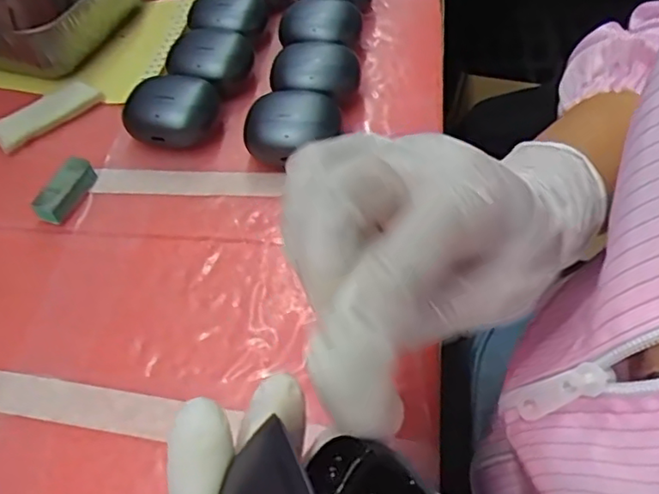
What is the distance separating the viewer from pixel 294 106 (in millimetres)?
353

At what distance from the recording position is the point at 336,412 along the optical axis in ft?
0.54

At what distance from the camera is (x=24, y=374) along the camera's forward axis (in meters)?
0.29

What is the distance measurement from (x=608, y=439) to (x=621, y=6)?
1.42 metres

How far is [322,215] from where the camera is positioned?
0.18 metres

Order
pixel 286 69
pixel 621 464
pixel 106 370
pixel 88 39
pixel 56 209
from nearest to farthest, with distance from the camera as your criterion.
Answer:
1. pixel 621 464
2. pixel 106 370
3. pixel 56 209
4. pixel 286 69
5. pixel 88 39

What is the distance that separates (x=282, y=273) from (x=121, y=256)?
90 mm

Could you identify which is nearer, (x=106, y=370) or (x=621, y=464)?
(x=621, y=464)

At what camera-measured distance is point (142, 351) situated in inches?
11.57

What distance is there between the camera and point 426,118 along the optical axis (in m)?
0.39

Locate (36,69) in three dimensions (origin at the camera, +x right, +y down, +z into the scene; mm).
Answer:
(-201, -122, 418)

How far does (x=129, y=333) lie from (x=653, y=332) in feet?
0.75

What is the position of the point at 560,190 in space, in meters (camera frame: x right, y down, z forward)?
(0.093, -0.023, 0.246)

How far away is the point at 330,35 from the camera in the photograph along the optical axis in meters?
0.41

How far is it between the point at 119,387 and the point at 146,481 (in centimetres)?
4.8

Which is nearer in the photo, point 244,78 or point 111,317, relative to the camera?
point 111,317

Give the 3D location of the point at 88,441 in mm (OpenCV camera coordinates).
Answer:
(-105, 85, 268)

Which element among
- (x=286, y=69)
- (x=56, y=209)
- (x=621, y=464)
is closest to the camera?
(x=621, y=464)

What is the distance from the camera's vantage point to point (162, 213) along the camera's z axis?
0.35m

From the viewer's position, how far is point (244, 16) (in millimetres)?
427

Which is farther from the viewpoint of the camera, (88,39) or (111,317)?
(88,39)

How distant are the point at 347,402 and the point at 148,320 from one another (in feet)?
0.56

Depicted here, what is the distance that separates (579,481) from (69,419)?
0.21 m
